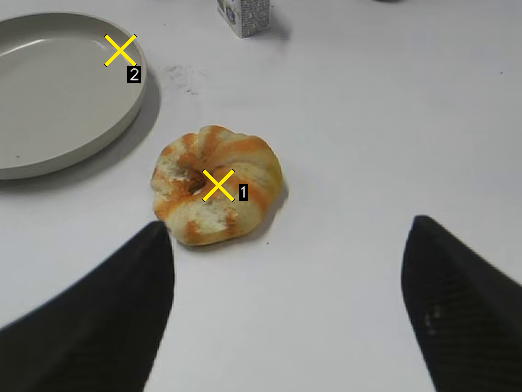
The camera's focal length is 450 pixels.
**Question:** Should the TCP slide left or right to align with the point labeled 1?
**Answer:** Left

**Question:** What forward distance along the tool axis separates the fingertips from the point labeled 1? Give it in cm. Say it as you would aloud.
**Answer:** Twenty centimetres

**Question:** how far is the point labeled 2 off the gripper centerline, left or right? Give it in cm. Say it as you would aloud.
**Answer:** Seventeen centimetres to the left

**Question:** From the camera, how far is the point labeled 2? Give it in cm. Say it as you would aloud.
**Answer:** Forty-seven centimetres

